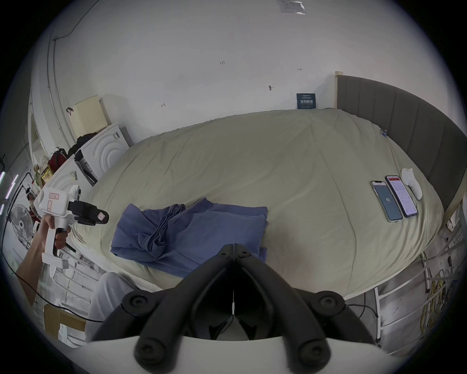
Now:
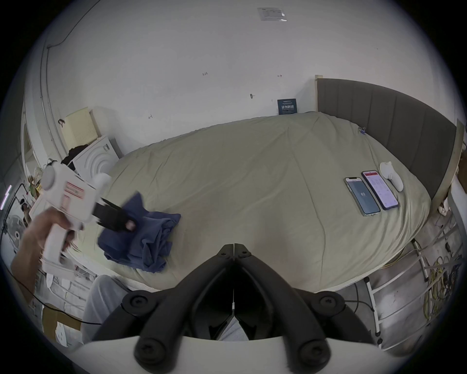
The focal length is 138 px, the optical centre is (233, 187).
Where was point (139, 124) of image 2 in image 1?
[151, 112]
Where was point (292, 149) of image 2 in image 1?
[318, 146]
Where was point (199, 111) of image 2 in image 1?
[215, 101]
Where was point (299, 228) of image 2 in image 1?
[331, 231]
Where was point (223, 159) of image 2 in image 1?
[245, 151]
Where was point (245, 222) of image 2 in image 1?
[275, 223]
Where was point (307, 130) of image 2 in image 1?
[330, 127]
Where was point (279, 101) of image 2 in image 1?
[298, 95]
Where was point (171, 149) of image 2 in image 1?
[186, 138]
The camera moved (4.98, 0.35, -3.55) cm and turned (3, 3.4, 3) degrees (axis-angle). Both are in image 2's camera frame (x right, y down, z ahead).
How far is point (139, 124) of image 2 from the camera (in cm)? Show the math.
Same point in image 1: (151, 112)
Lens distortion: too large to triangulate
Estimated depth ≈ 113.1 cm
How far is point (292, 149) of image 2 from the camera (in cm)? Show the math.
Same point in image 1: (318, 146)
Lens distortion: too large to triangulate
Estimated depth ≈ 50.9 cm
